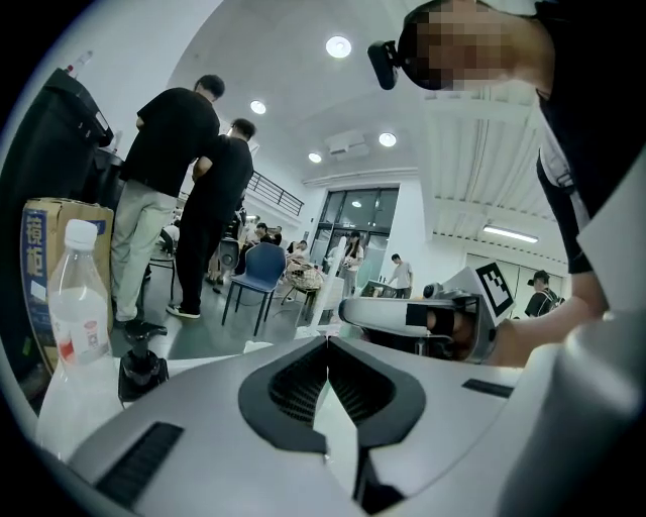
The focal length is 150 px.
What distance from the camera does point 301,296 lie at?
2600 mm

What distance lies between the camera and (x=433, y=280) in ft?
12.124

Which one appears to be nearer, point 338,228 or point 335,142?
point 335,142

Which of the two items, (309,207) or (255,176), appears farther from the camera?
(309,207)

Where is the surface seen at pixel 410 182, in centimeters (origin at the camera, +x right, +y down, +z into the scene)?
(297.5, -268.2, 459.7)

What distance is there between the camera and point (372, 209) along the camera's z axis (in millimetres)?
5589

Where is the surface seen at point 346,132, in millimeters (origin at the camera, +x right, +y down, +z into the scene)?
(739, -4298, 4297)

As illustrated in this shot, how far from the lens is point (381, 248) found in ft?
16.825

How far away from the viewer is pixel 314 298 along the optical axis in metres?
1.915

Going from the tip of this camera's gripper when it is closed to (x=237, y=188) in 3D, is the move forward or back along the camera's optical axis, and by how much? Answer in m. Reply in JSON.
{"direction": "forward", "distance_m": 0.939}

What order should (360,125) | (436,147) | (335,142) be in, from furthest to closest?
(335,142) → (360,125) → (436,147)

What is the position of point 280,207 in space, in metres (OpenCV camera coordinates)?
(-1.900, -2.185, 6.145)

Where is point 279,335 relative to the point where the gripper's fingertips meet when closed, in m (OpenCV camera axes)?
(-0.449, 0.687, 1.236)

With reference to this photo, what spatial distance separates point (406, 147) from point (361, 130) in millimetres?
1585

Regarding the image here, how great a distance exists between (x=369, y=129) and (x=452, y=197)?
364.4 centimetres

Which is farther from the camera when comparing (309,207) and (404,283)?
(309,207)

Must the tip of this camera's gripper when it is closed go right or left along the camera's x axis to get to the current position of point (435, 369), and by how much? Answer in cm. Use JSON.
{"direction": "right", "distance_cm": 5.0}

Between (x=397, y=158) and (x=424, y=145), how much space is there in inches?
172.26

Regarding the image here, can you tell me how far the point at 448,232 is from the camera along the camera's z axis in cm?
348.7

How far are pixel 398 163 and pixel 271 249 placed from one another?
5655 millimetres

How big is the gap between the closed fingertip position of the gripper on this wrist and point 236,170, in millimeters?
1316

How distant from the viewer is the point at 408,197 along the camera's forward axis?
4555 mm

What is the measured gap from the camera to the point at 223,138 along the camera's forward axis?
31.39 inches

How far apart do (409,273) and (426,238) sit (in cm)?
119.1

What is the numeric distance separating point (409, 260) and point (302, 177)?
5978 mm

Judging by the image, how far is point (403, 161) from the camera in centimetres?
460.5

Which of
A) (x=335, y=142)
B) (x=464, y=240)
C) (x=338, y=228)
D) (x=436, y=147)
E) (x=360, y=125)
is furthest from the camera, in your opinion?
(x=338, y=228)
